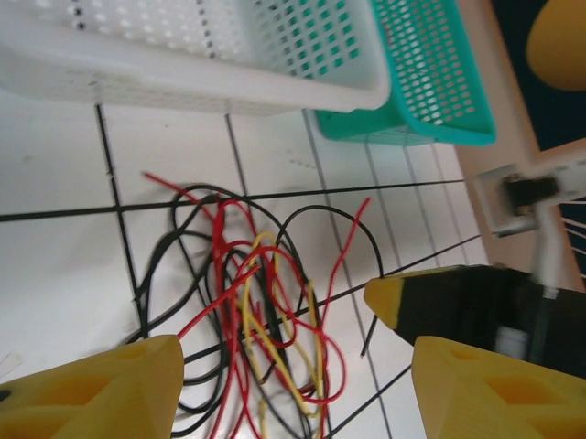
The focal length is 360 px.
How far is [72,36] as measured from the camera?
119mm

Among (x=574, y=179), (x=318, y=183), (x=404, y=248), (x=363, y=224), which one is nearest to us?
(x=574, y=179)

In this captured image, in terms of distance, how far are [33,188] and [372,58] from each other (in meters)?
0.239

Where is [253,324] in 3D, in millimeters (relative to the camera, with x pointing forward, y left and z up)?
(246, 26, -70)

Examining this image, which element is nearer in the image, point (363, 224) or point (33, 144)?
point (33, 144)

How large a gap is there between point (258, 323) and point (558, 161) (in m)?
0.612

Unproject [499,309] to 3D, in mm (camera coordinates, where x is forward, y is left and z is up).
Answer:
(201, -117, -49)

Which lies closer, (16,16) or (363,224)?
(16,16)

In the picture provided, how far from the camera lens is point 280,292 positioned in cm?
27.5

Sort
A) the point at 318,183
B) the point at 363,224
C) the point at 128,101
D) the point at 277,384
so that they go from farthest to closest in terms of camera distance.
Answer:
1. the point at 363,224
2. the point at 318,183
3. the point at 277,384
4. the point at 128,101

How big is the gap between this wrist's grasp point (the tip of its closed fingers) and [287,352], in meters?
0.198

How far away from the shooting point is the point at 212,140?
27.9 centimetres

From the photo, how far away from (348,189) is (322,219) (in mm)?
60

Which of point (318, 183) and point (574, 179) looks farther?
point (318, 183)

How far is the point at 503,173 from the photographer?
20.8 cm

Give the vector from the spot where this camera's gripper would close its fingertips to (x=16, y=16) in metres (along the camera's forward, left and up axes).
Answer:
(0.015, 0.084, 0.096)

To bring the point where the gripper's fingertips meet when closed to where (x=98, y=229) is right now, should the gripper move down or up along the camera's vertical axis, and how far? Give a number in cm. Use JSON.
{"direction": "up", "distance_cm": 3.0}

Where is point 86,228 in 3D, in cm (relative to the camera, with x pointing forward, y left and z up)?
(20.3, 11.6, -0.4)

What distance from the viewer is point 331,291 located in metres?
0.332

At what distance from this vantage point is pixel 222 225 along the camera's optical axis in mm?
254

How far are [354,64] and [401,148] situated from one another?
0.800 feet

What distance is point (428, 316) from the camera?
0.218m

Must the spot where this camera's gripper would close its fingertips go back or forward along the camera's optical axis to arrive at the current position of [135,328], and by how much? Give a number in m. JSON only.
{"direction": "forward", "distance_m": 0.114}

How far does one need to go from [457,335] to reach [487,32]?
0.659 meters

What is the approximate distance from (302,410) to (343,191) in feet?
0.696

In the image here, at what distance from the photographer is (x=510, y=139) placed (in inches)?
25.46

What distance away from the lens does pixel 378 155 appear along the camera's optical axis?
0.450 metres
